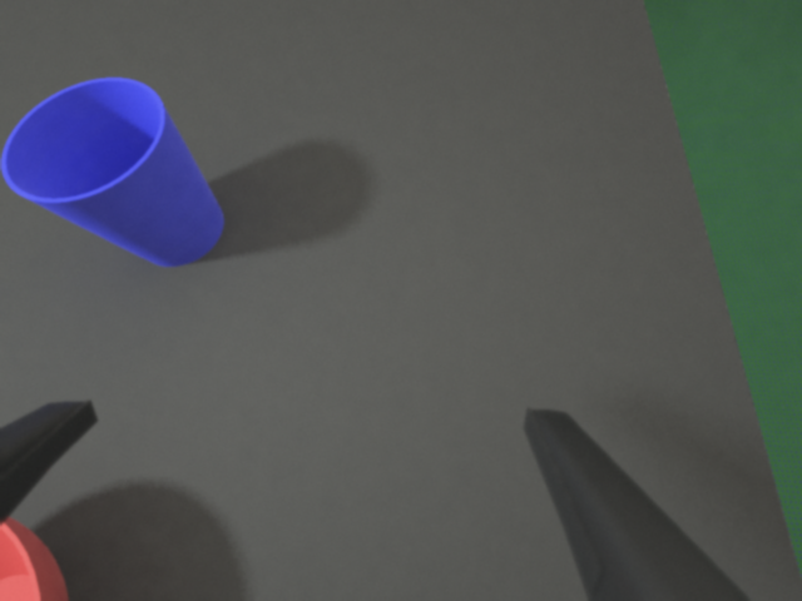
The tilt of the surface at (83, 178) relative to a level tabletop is 83 deg.
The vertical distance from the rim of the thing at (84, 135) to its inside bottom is 6.6 cm.
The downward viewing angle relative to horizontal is 67 deg.
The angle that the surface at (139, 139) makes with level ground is 83 deg.
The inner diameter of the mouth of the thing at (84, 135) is 6.3 cm.
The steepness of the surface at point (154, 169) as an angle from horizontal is 84 deg.
